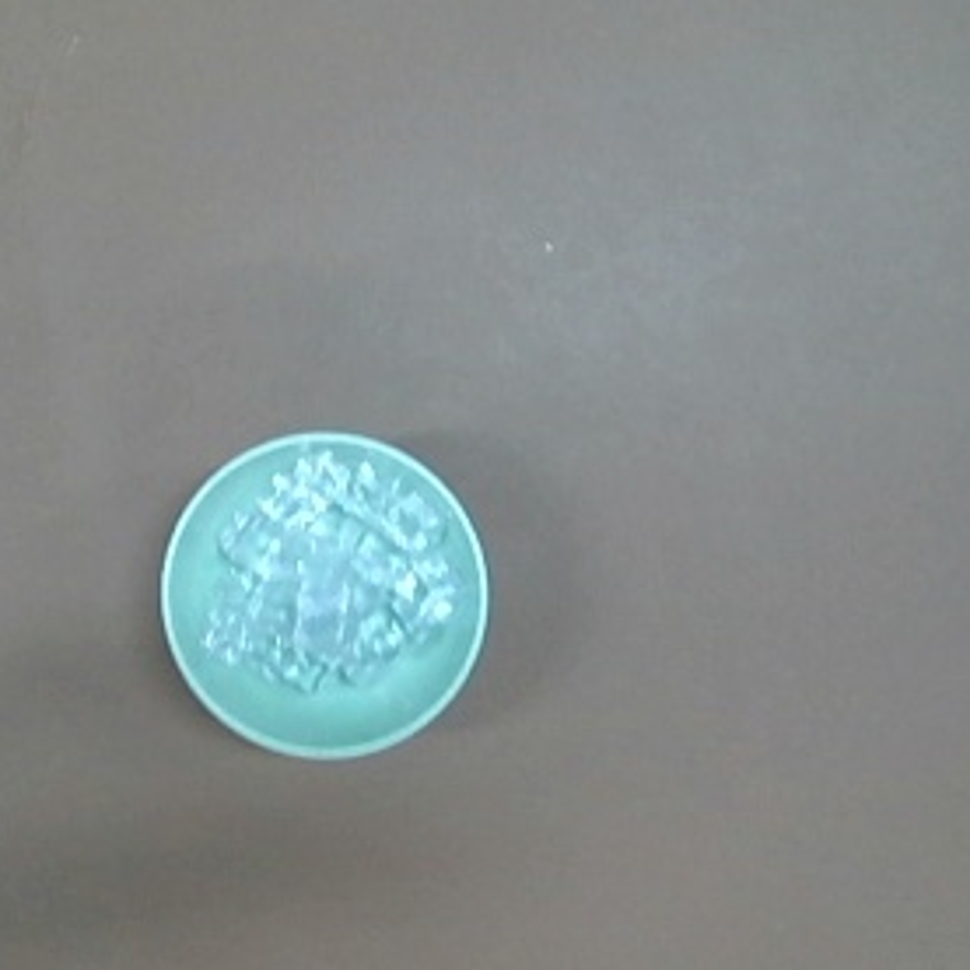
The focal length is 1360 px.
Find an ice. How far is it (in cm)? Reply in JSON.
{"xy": [323, 579], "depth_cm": 58.5}
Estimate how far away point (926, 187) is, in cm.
58.2
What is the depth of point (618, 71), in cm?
57.5
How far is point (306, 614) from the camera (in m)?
0.59
